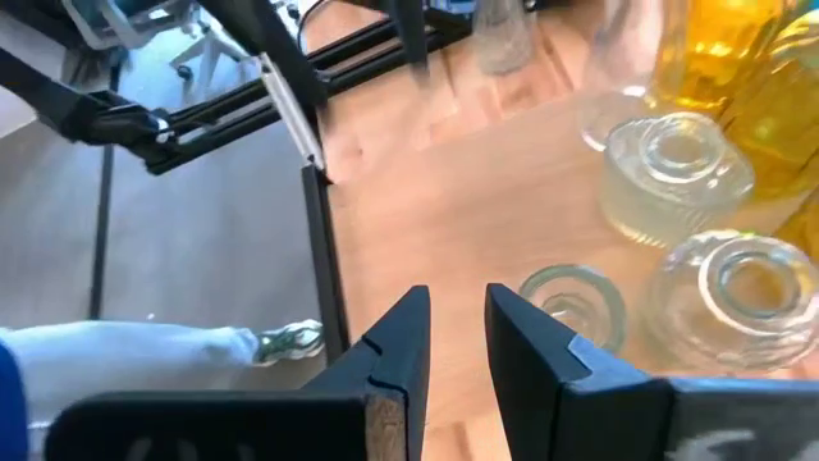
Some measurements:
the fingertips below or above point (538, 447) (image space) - Above.
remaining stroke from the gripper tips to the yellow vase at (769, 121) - 115mm.
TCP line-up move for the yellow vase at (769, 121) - 164mm right and 35mm up.
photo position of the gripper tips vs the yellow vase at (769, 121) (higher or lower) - Lower.
